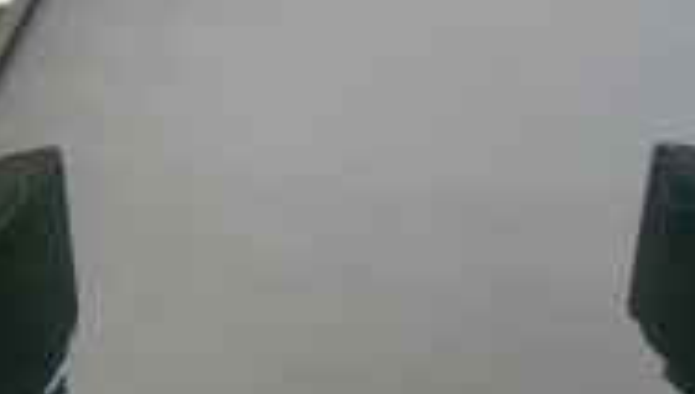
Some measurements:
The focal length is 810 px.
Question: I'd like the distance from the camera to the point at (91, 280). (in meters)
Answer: 0.182

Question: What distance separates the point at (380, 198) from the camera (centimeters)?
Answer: 19.5

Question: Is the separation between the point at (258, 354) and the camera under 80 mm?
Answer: No.

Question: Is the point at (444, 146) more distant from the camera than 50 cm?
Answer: No.

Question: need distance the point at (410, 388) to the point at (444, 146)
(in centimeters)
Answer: 6.7

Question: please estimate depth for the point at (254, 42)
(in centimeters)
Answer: 23.3

